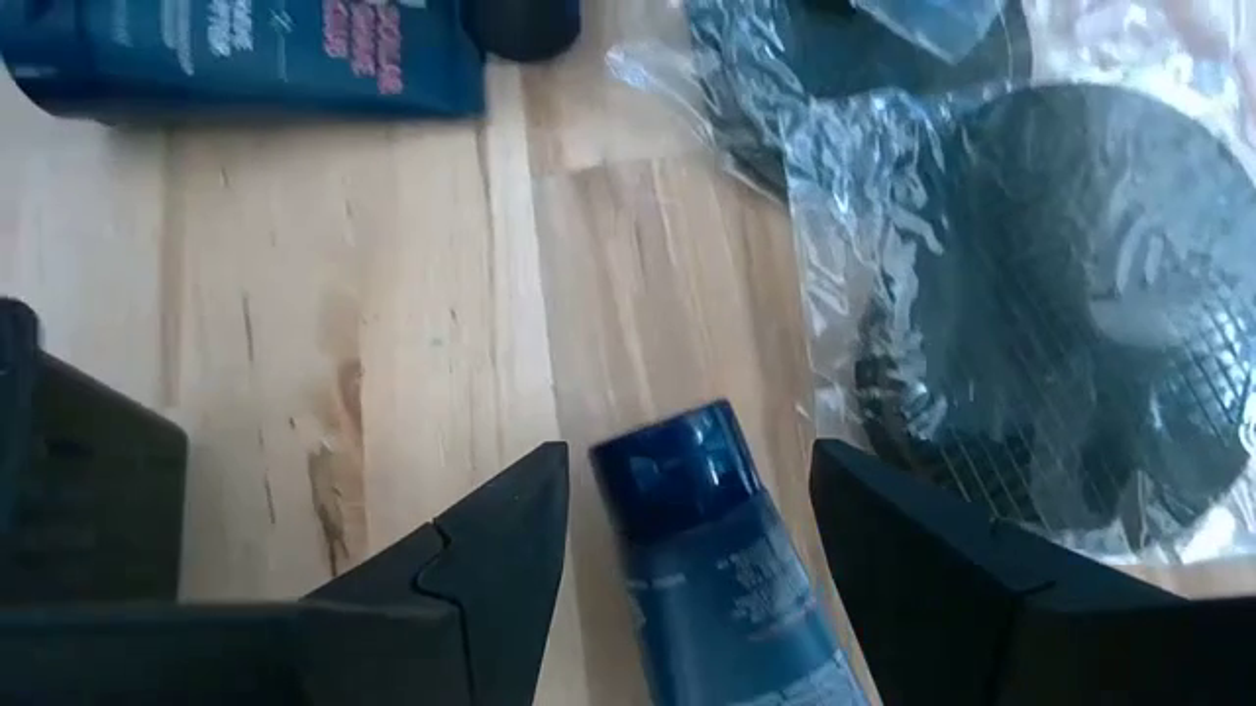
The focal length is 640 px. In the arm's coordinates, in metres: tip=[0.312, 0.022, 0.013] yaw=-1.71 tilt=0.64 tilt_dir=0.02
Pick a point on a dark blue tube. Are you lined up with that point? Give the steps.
Dark blue tube: at (697, 538)
Where the gripper would land if lowered vertically: (703, 460)
Gap right in the image ≈ -0.001 m
Gap up in the image ≈ -0.013 m
Image right, in the arm's axes = (cos(yaw), sin(yaw)) = (cos(-1.71), sin(-1.71)) = (-0.139, -0.990)
Image up, in the arm's axes = (-sin(yaw), cos(yaw)) = (0.990, -0.139)
Move = gap right × image right + gap up × image up = -0.001 × (-0.139, -0.990) + (-0.013) × (0.990, -0.139) = (-0.013, 0.003) m
New position = tip + move = (0.312, 0.022) + (-0.013, 0.003) = (0.299, 0.025) m
Distance to move = √((-0.013)² + 0.003²) = 0.013 m
Lined up (within 0.02 m)? 0.013 < 0.02, so yes
